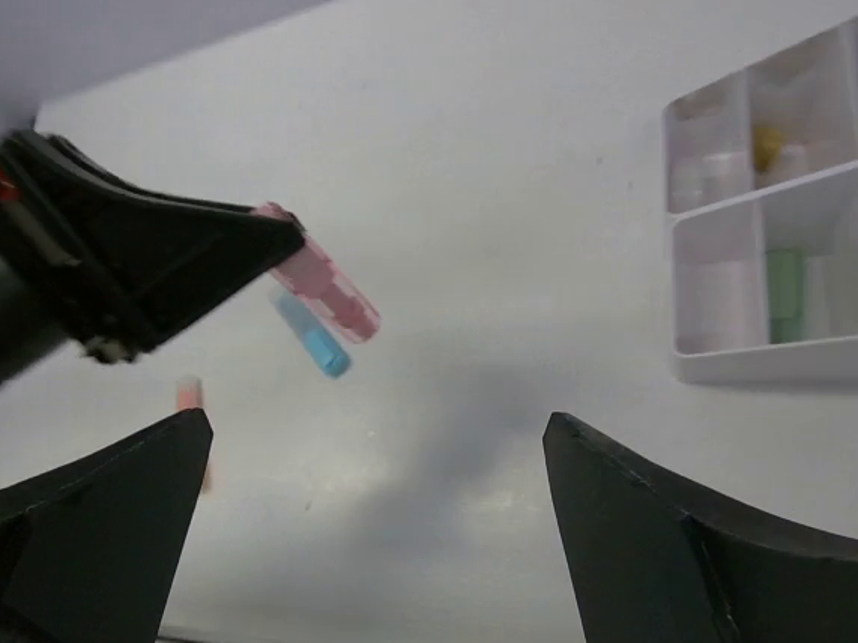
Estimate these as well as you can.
the pink marker at column 308, row 274 ahead of fingertips along the gripper's pointing direction = 133mm
tool tip to the blue marker at column 325, row 349 along axis = 260mm
lateral correction for the pink marker at column 308, row 274 = left
the white divided tray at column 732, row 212 forward offset from fingertips along the tool axis = 215mm
side offset from the gripper to the blue marker at column 325, row 349 = left 59mm
hand lateral shift for the white divided tray = right 210mm
